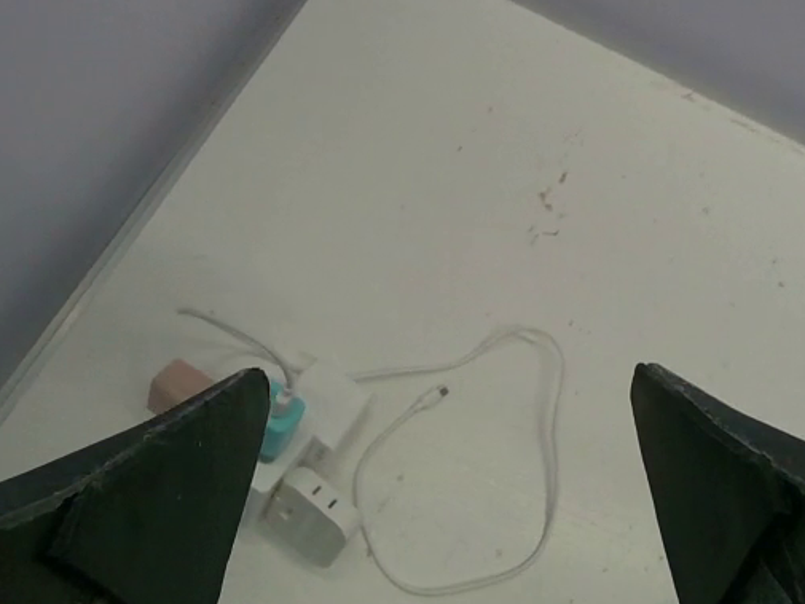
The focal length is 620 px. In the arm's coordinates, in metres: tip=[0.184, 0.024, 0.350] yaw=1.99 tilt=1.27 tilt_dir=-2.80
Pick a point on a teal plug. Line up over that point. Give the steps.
Teal plug: at (281, 423)
Going straight down, the gripper lands at: (350, 493)
Offset right in the image ≈ -0.048 m
Offset up in the image ≈ 0.027 m
Image right, in the arm's axes = (cos(yaw), sin(yaw)) = (cos(1.99), sin(1.99)) = (-0.407, 0.913)
Image up, in the arm's axes = (-sin(yaw), cos(yaw)) = (-0.913, -0.407)
Move = offset right × image right + offset up × image up = -0.048 × (-0.407, 0.913) + 0.027 × (-0.913, -0.407) = (-0.005, -0.055) m
Target = tip + move = (0.184, 0.024) + (-0.005, -0.055) = (0.179, -0.031) m
Length of the move = √((-0.005)² + (-0.055)²) = 0.055 m
Lined up already (within 0.02 m)? 0.055 ≥ 0.02, so no
